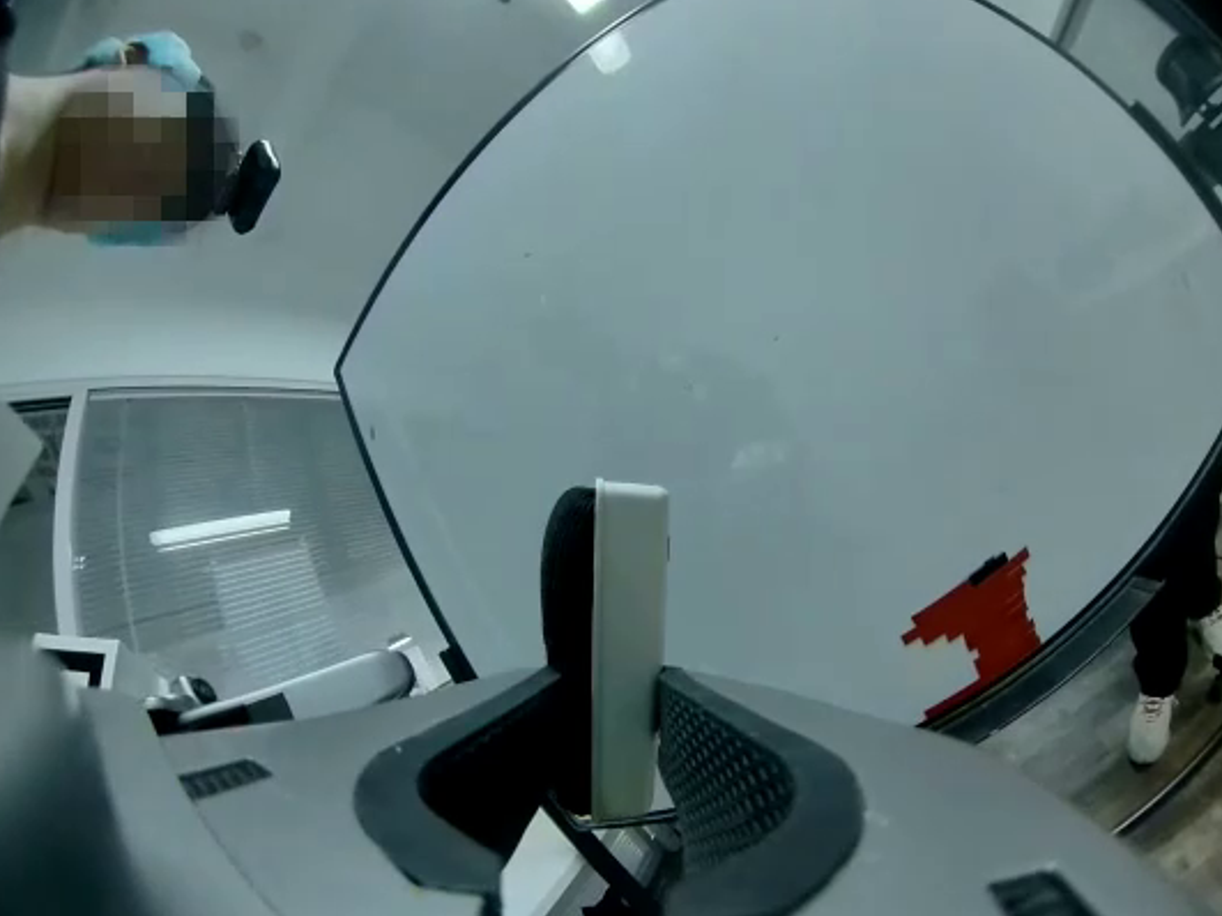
width across the eraser at 629,597: 22mm.
